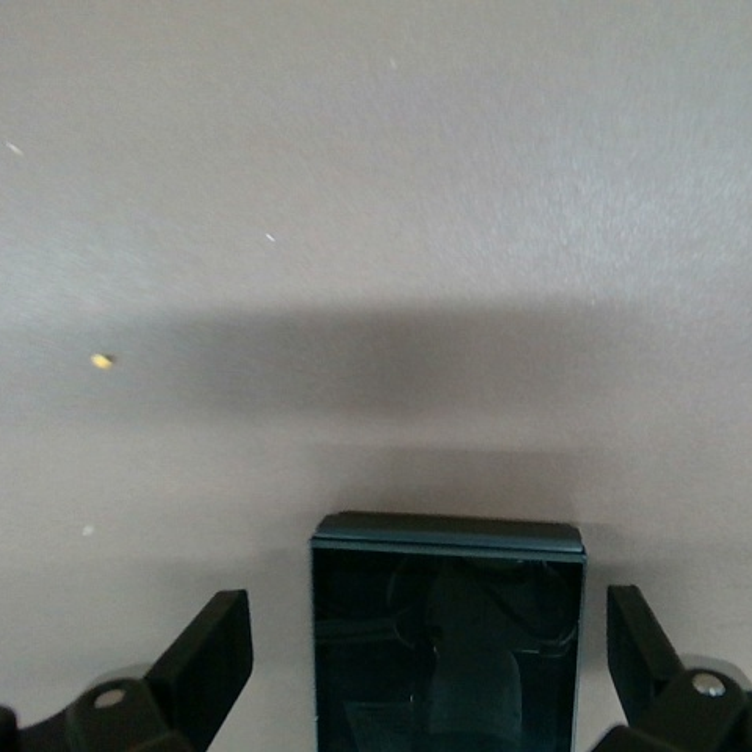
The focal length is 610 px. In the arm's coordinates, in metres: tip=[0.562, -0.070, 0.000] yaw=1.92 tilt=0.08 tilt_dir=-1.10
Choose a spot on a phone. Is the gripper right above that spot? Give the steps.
Phone: at (447, 658)
Going straight down, the gripper lands at: (429, 599)
Offset right in the picture ≈ 0.006 m
Offset up in the picture ≈ -0.013 m
Picture right, in the arm's axes = (cos(yaw), sin(yaw)) = (cos(1.92), sin(1.92)) = (-0.342, 0.940)
Picture up, in the arm's axes = (-sin(yaw), cos(yaw)) = (-0.940, -0.342)
Move = offset right * picture right + offset up * picture up = 0.006 * (-0.342, 0.940) + (-0.013) * (-0.940, -0.342) = (0.010, 0.010) m
Target = tip + move = (0.562, -0.070) + (0.010, 0.010) = (0.572, -0.060) m
Length of the move = sqrt(0.010^2 + 0.010^2) = 0.014 m
Lined up (within 0.02 m)? 0.014 < 0.02, so yes
